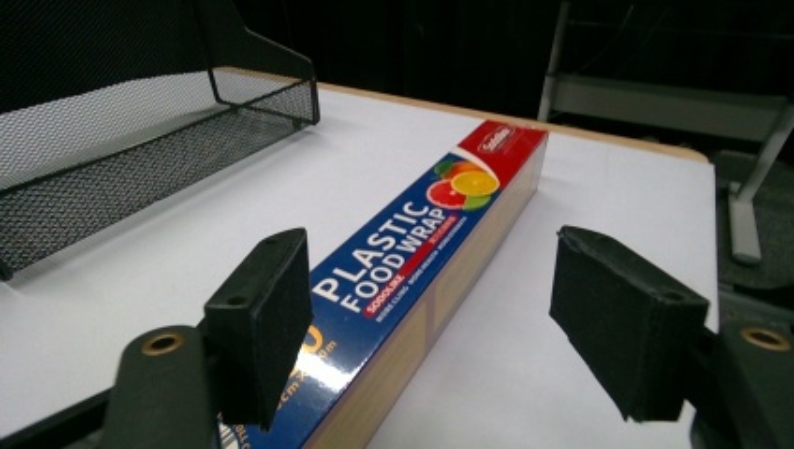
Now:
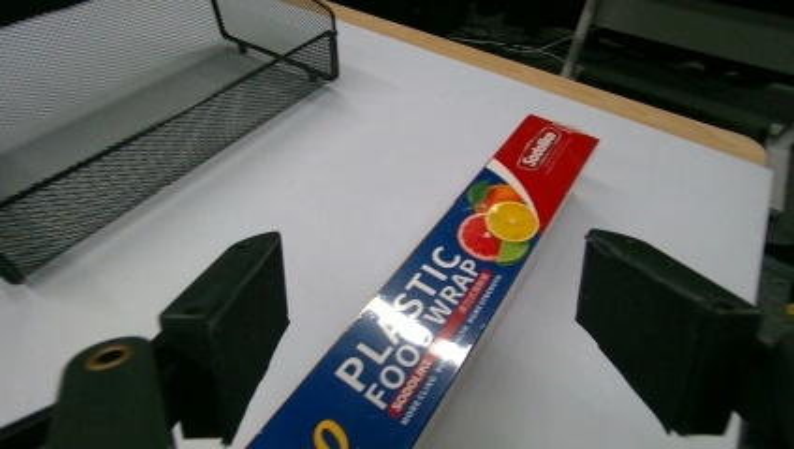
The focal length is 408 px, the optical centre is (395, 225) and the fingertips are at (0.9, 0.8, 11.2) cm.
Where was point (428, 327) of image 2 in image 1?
[400, 254]
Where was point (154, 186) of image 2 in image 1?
[149, 197]
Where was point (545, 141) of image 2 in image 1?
[501, 134]
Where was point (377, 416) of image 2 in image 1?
[352, 317]
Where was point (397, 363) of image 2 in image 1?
[371, 280]
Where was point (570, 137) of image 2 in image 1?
[522, 131]
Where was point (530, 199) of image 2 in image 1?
[490, 169]
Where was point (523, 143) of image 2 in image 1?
[482, 136]
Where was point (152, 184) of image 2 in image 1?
[147, 195]
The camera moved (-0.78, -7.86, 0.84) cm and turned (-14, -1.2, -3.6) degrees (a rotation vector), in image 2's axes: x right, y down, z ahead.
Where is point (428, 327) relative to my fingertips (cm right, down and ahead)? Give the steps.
Same point in image 1: (400, 254)
Lens distortion: small
With the camera's turn undone = (400, 254) rotated by (14, 1.2, 3.6) degrees = (410, 154)
Parallax in y = 154 - 327 = -173 px
Pixels from centre = 154 - 225 = -71 px
Depth = (focal length · move down - pixels from centre · move ahead) / parallax = (408 · (-7.86) - (-71) · 0.84) / (-173) = (-3206.88 - (-59.64)) / (-173) = -3147.24 / (-173) = 18.2 cm
Right of the camera = (x - centre x) · depth / focal length = (428 - 395) · 18.2 / 408 = 1.5 cm
Down from the camera = (y - centre y) · depth / focal length = (327 - 225) · 18.2 / 408 = 4.5 cm
Offset = (right, down, depth) - fingertips = (1.5, 4.5, 18.2) - (0.9, 0.8, 11.2) = (0.6, 3.7, 7.0) cm
If I closed now, would that point be between the fingertips? no
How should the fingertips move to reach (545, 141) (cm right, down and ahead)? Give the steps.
Same point in image 1: (501, 134)
Lens distortion: small
With the camera's turn undone = (501, 134) rotated by (14, 1.2, 3.6) degrees = (530, 28)
Parallax in y = 28 - 141 = -113 px
Pixels from centre = 28 - 225 = -197 px
Depth = (focal length · move down - pixels from centre · move ahead) / parallax = (408 · (-7.86) - (-197) · 0.84) / (-113) = (-3206.88 - (-165.48)) / (-113) = -3041.4 / (-113) = 26.9 cm
Right of the camera = (x - centre x) · depth / focal length = (545 - 395) · 26.9 / 408 = 9.9 cm
Down from the camera = (y - centre y) · depth / focal length = (141 - 225) · 26.9 / 408 = -5.5 cm
Offset = (right, down, depth) - fingertips = (9.9, -5.5, 26.9) - (0.9, 0.8, 11.2) = (9.0, -6.3, 15.7) cm
If I closed now, would that point be between the fingertips? no
